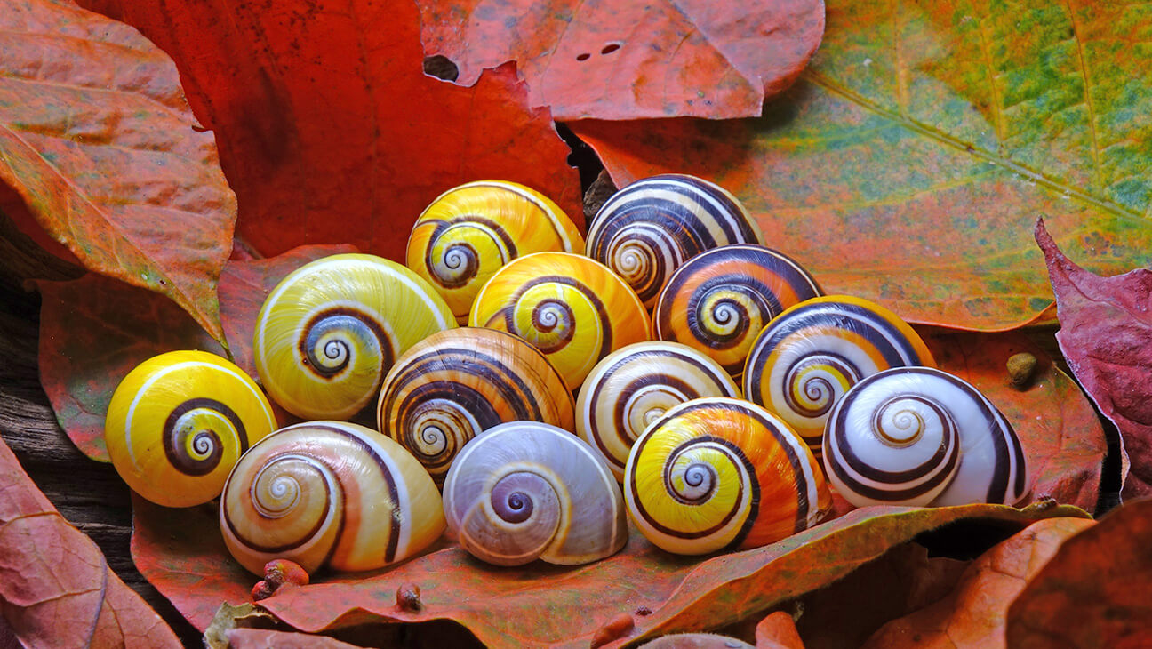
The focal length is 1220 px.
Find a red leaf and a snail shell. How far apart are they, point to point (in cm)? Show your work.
Red leaf: at (104, 348), depth ≈ 14.8 cm
Snail shell: at (329, 500), depth ≈ 13.4 cm
Offset in the image plane ≈ 3.4 cm
Depth offset = 14.8 - 13.4 = 1.4 cm
Total distance = √(offset in the image plane² + depth offset²) = √(3.4² + 1.4²) = 3.7 cm
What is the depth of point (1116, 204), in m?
0.161
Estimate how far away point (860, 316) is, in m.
0.141
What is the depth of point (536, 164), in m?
0.174
